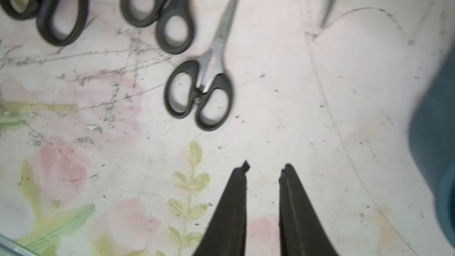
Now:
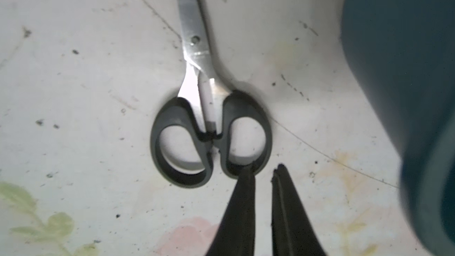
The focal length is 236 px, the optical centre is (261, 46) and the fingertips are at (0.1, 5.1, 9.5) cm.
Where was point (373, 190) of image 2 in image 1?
[399, 250]
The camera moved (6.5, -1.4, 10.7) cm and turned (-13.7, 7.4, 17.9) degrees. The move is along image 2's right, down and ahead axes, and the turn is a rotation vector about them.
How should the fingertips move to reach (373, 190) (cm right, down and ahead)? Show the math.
Same point in image 1: (399, 250)
Lens distortion: small, but non-square pixels can throw off triangulation
Depth by eye ≈ 15.8 cm
Right of the camera ≈ 7.6 cm
Down from the camera ≈ 9.1 cm
Offset = (right, down, depth) − fingertips = (7.6, 9.1, 15.8) − (0.1, 5.1, 9.5) = (7.5, 4.0, 6.3) cm
Is that point where the fingertips would close? no
